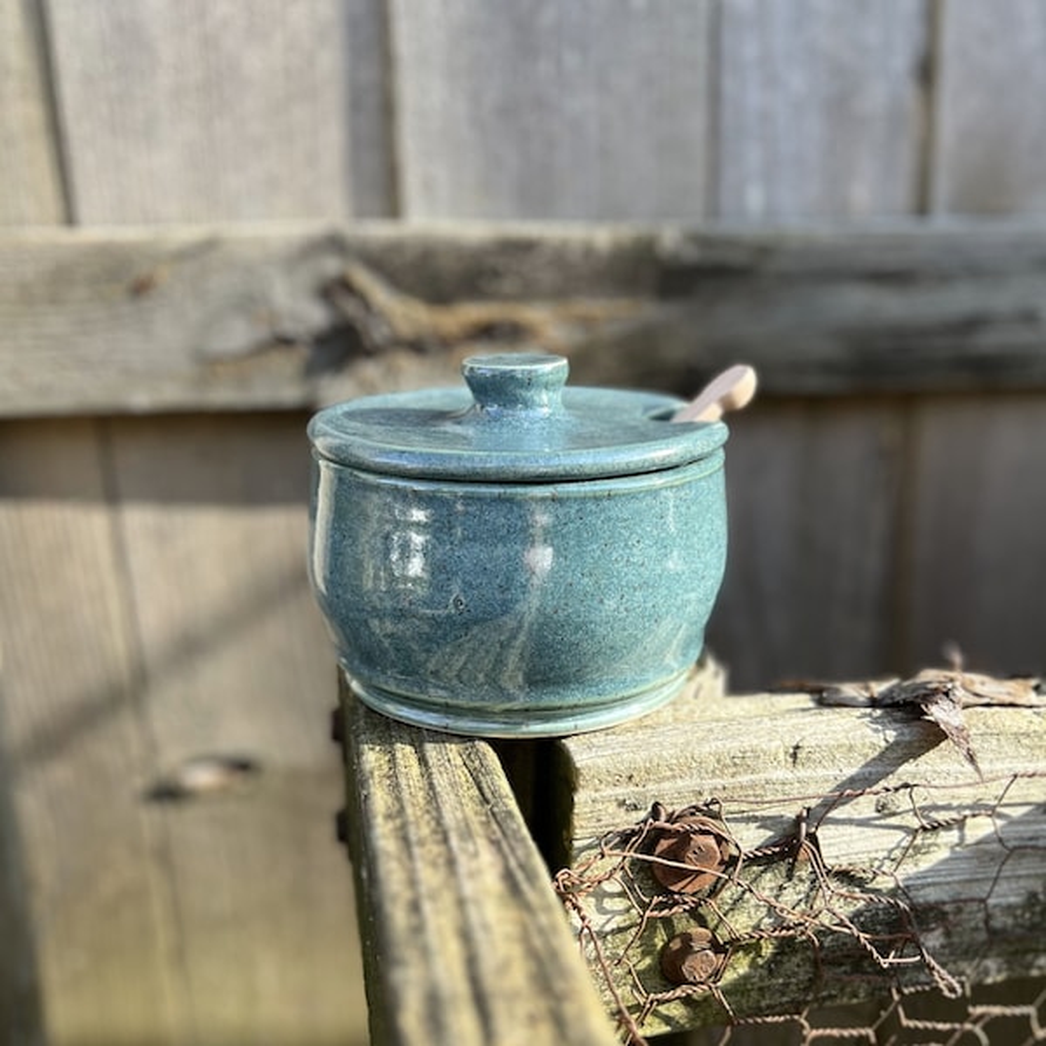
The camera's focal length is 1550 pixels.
How far from the camera would you say the ceramic lid is?
Answer: Its depth is about 0.423 m.
How much distance separates the camera from the turquoise ceramic pot?
Answer: Estimated at 0.401 m.
How much farther from the viewer is pixel x=529, y=211 than the wooden spoon @ x=720, y=396?
Answer: by 0.226 m
In terms of distance from the camera, does pixel x=499, y=187 exceed the wooden beam @ x=809, y=853?
Answer: Yes
How much distance separates the camera from pixel x=543, y=708?
Answer: Looks like 0.420 m.
